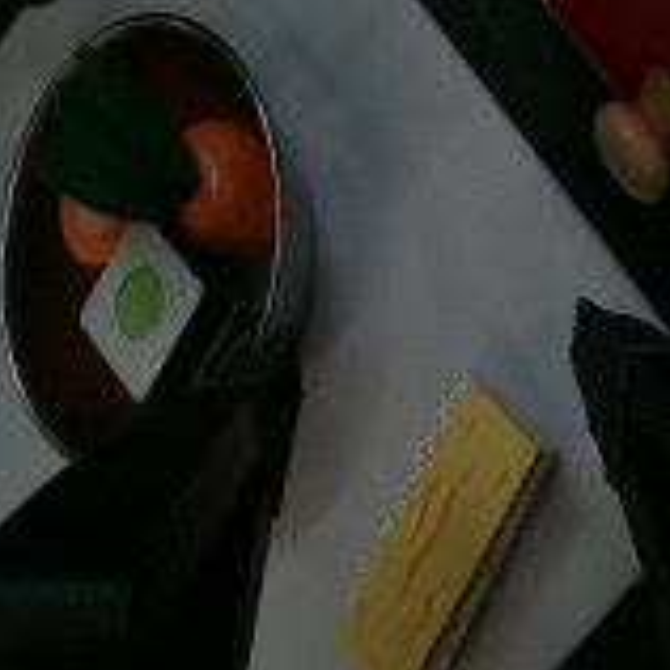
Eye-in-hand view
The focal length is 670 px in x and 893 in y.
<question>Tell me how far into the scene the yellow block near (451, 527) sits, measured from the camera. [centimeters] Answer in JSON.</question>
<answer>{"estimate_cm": 19.4}</answer>
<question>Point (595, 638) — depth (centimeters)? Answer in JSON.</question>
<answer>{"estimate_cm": 20.2}</answer>
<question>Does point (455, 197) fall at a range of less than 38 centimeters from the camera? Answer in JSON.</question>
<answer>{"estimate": true}</answer>
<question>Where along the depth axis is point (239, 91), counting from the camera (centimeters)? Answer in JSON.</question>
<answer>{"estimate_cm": 22.0}</answer>
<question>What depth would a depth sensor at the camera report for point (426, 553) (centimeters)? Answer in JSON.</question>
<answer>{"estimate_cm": 19.7}</answer>
